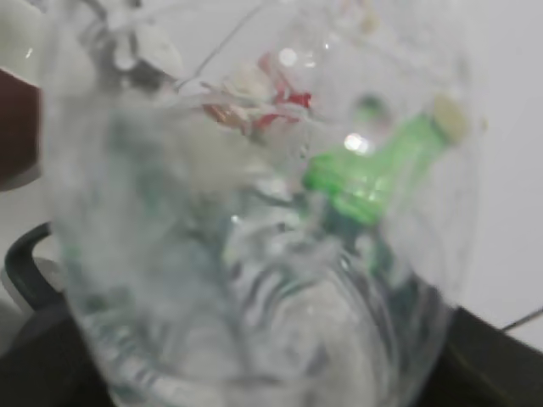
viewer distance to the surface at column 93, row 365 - 2.6in
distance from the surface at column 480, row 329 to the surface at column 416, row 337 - 0.5in
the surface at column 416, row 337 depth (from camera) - 3.0in
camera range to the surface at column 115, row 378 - 2.7in
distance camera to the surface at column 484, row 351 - 2.7in
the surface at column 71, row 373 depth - 2.5in
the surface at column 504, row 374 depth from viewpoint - 2.4in
